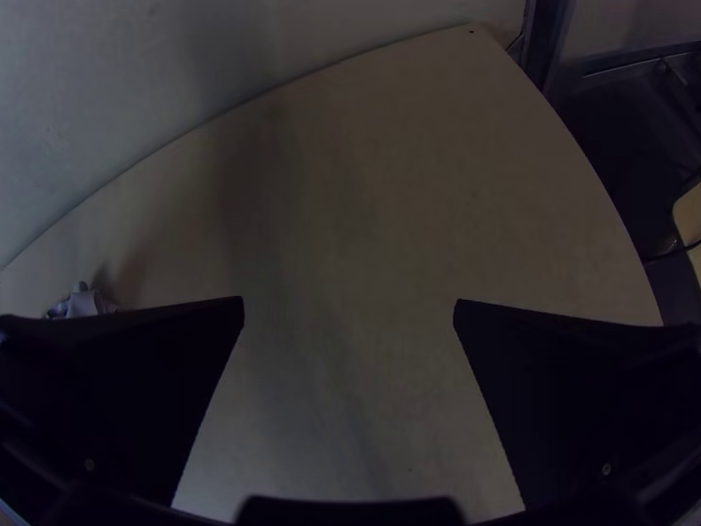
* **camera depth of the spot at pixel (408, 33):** 373 mm.
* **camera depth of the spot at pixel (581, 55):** 445 mm.
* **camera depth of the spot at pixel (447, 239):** 301 mm.
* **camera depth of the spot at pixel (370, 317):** 301 mm.
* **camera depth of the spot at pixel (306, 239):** 333 mm.
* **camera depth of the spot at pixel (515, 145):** 305 mm.
